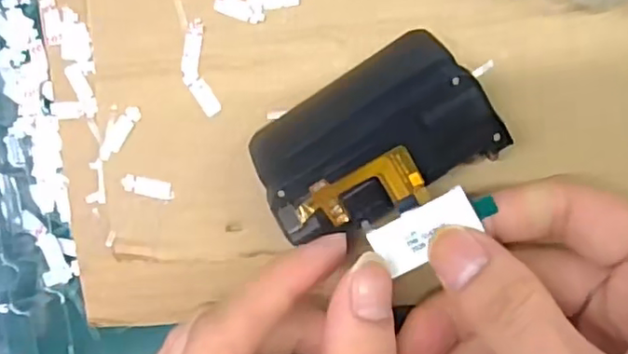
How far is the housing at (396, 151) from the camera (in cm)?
18.9
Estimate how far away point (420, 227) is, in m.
0.18
